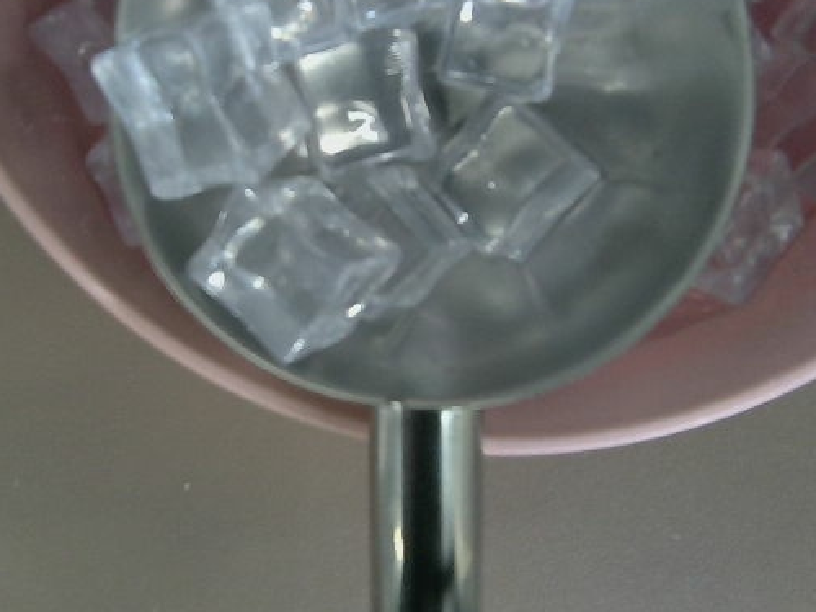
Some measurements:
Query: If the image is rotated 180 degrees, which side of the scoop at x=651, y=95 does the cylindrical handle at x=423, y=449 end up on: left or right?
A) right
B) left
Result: A
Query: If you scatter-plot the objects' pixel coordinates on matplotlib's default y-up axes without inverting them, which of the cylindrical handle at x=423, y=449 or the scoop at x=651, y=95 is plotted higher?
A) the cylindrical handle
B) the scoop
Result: A
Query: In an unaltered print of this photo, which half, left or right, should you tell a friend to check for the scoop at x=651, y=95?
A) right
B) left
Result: A
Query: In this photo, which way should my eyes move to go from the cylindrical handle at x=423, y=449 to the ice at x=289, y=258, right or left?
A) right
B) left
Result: B
